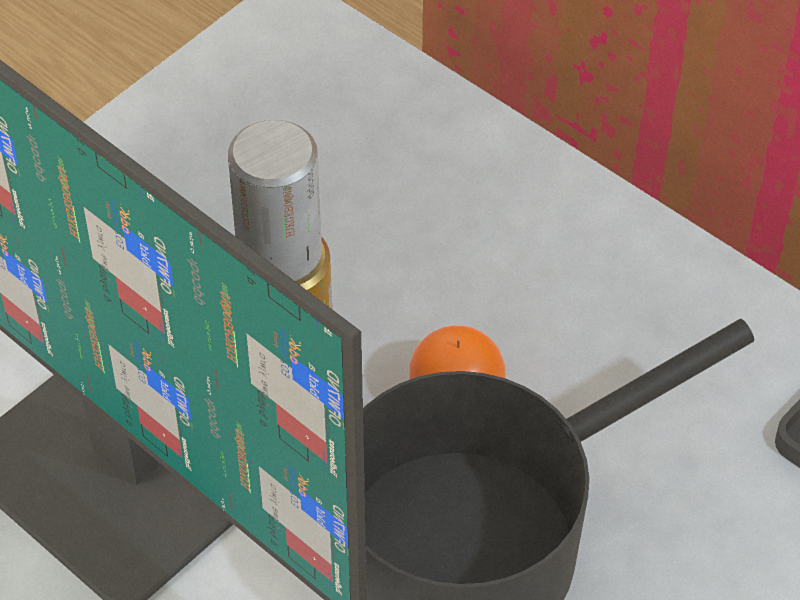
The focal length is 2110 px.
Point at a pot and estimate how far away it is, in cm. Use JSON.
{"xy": [491, 479], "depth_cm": 177.2}
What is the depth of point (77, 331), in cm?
161.0
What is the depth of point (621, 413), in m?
1.68
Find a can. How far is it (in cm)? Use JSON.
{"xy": [277, 194], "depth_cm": 153.6}
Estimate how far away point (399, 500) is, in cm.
175.9
